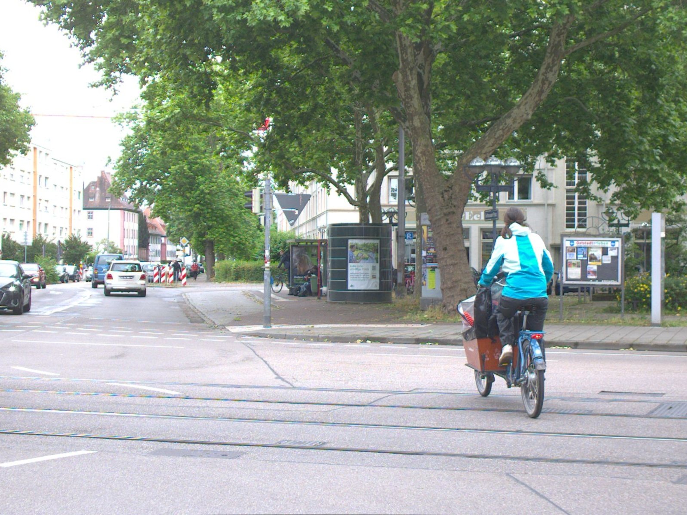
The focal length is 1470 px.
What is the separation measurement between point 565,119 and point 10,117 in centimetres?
3652

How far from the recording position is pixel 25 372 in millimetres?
16670

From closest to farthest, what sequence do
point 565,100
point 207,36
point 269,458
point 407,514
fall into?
point 407,514 < point 269,458 < point 207,36 < point 565,100

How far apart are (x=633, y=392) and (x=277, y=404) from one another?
13.1 ft

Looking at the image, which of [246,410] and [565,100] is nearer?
[246,410]

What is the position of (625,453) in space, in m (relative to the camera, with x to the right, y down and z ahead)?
(1.96, 1.36, 10.29)

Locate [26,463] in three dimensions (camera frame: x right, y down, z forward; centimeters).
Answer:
(-209, 135, 968)

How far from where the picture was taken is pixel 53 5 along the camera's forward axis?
33.0 metres

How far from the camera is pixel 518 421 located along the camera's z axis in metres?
12.2

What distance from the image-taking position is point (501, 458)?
10.2 meters

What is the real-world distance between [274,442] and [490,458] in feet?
5.39

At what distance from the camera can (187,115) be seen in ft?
189

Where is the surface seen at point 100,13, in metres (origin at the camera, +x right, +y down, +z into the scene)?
(-5.66, -5.66, 34.20)

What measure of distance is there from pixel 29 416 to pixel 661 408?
18.5ft

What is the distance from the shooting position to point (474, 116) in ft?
170

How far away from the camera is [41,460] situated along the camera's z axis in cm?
986

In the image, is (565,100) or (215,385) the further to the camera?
(565,100)

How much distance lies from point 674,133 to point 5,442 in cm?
3365

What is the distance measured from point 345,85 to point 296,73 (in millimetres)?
2999

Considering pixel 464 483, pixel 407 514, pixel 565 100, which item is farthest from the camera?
pixel 565 100

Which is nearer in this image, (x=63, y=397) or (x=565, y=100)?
(x=63, y=397)

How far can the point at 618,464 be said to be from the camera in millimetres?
9834

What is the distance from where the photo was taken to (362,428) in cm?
1163
